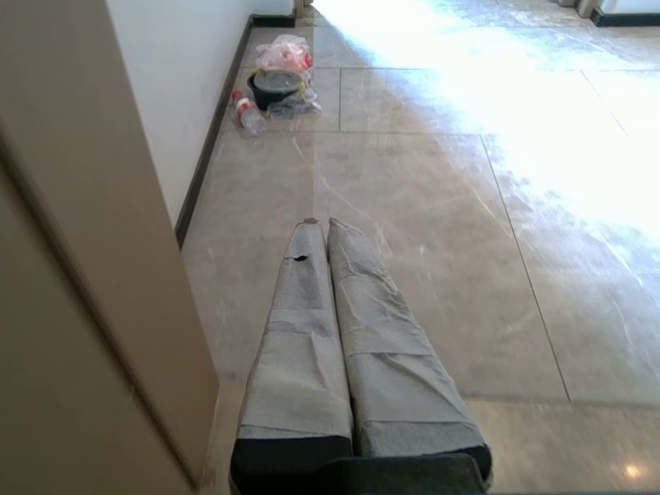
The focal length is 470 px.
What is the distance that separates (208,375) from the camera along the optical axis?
71.2 centimetres

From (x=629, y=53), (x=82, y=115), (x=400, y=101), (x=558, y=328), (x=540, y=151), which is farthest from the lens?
(x=629, y=53)

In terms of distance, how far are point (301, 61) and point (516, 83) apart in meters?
0.702

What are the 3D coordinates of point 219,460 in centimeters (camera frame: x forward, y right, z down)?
(72.2, -17.6, 33.7)

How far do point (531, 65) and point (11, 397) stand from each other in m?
1.841

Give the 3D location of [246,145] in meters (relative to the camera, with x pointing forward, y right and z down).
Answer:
(1.325, -0.239, -0.286)

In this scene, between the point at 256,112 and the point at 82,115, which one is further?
the point at 256,112

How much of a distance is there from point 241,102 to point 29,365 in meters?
1.265

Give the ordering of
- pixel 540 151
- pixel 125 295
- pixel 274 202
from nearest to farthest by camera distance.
pixel 125 295 → pixel 274 202 → pixel 540 151

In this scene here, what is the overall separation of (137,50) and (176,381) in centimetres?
58.7

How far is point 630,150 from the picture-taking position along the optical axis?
53.09 inches

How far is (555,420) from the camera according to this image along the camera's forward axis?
2.621ft

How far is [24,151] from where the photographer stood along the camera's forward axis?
22.0 cm

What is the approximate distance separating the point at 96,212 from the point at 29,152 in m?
0.084

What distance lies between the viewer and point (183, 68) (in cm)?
105.2

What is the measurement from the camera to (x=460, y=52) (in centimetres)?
176.6

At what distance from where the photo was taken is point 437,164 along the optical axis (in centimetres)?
128.2

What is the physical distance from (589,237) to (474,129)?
18.25 inches

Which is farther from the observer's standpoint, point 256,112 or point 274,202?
point 256,112

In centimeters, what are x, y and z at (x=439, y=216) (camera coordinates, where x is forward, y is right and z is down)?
(113.9, 25.1, -7.1)

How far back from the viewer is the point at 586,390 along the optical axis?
83.8cm

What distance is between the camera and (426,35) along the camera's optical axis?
1.868 m

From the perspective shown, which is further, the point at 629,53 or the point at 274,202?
the point at 629,53
